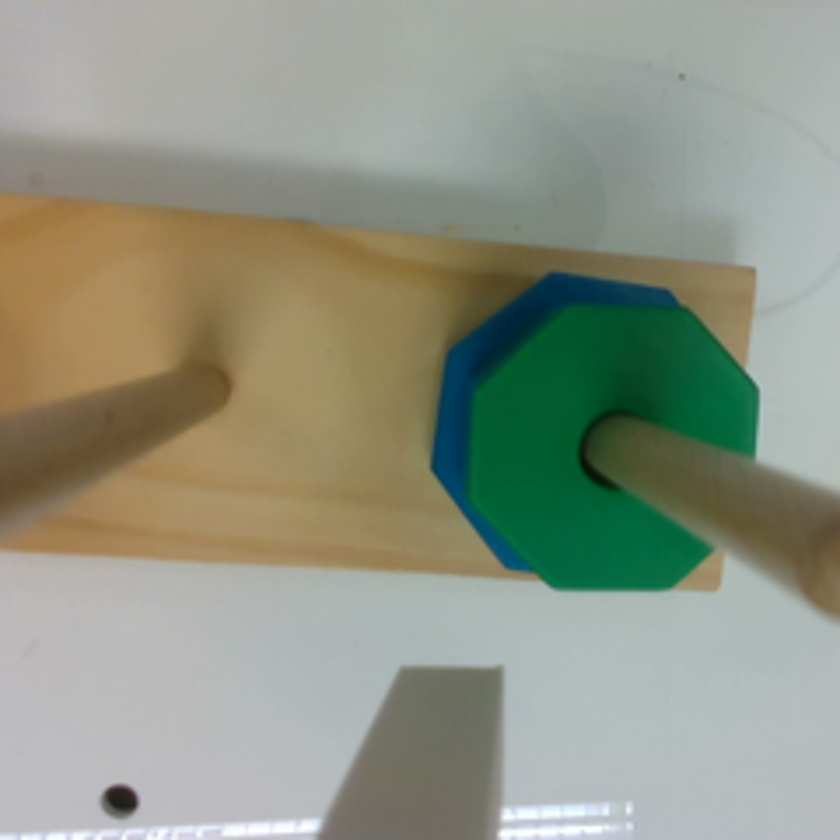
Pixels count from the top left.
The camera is 30.3 cm above the tabletop.
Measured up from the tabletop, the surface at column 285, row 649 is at 0.0 cm.
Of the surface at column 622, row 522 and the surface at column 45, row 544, the surface at column 622, row 522 is higher.
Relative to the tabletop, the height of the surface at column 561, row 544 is 7.6 cm.
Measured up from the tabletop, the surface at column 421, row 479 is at 1.5 cm.
